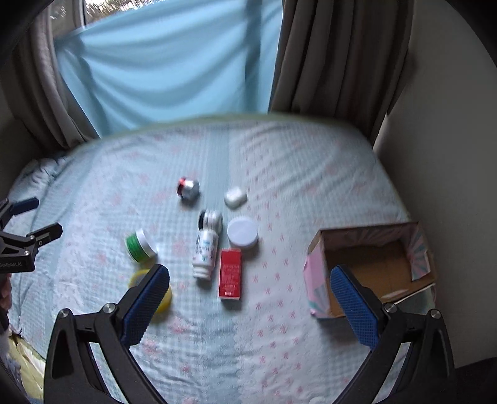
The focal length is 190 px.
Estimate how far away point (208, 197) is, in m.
0.507
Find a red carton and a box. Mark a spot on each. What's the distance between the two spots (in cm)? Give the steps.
Red carton: at (230, 272), depth ≈ 36.9 cm
Box: at (390, 260), depth ≈ 39.3 cm
Difference across the image ≈ 41.8 cm
Depth difference = 39.3 − 36.9 = 2.4 cm
Distance = √(difference across the image² + depth difference²) = √(41.8² + 2.4²) = 41.9 cm
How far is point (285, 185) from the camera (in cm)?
52.4
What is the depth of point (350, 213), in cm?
47.6
